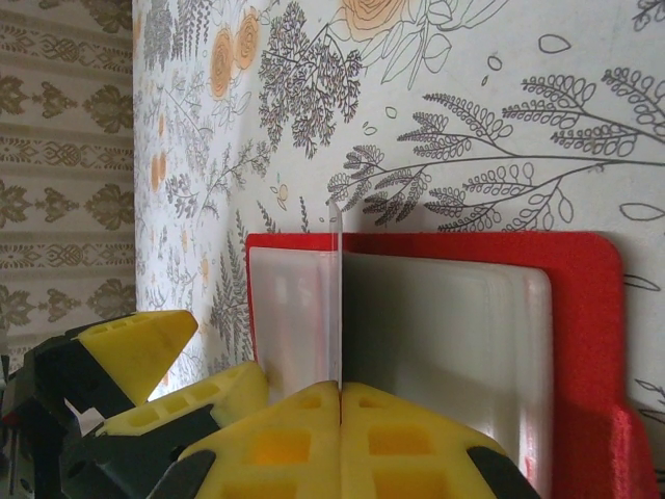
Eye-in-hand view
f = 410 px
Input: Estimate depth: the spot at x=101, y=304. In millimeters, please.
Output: ~599 millimeters
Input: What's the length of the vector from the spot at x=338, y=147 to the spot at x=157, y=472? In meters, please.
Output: ~0.125 meters
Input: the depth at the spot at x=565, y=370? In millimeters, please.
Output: ~75 millimeters
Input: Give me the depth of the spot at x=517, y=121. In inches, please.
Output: ~3.4 inches
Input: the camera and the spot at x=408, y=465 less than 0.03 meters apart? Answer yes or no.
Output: no
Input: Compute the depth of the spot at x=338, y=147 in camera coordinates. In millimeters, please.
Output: ~142 millimeters
